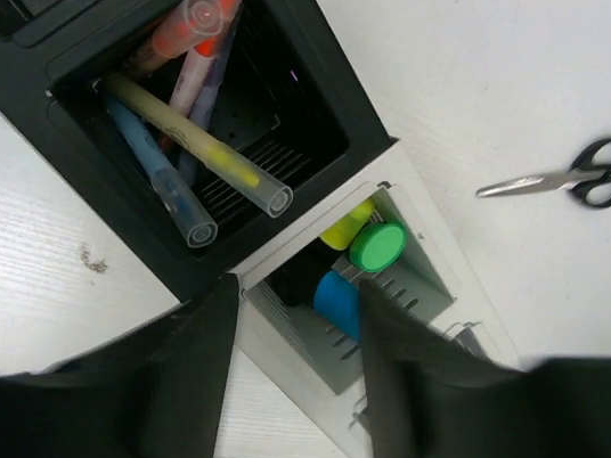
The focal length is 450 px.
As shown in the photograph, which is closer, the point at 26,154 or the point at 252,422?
the point at 26,154

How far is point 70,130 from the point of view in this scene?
14.3 cm

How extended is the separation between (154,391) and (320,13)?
0.136 m

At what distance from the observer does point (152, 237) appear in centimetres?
16.1

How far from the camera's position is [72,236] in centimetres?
27.5

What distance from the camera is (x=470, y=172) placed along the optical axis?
350 millimetres

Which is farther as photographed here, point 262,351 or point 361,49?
point 361,49

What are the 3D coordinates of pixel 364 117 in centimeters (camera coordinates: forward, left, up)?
(17.3, -2.3, 4.3)

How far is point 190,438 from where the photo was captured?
94 millimetres

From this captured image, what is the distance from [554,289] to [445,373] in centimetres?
41.1

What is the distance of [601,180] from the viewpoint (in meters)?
0.387

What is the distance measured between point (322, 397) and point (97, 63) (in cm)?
16.5

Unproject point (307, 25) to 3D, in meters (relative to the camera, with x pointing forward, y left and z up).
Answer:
(0.156, -0.001, 0.071)

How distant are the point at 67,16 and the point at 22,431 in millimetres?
129

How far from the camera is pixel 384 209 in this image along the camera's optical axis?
20.6 centimetres

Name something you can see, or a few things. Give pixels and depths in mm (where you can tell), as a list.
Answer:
- black box [351,113]: 171 mm
- green-capped highlighter [377,247]: 199 mm
- white box [306,352]

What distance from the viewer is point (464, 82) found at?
12.78 inches

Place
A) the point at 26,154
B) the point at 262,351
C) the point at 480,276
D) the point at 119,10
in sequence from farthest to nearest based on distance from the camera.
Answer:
the point at 480,276 > the point at 26,154 > the point at 262,351 > the point at 119,10
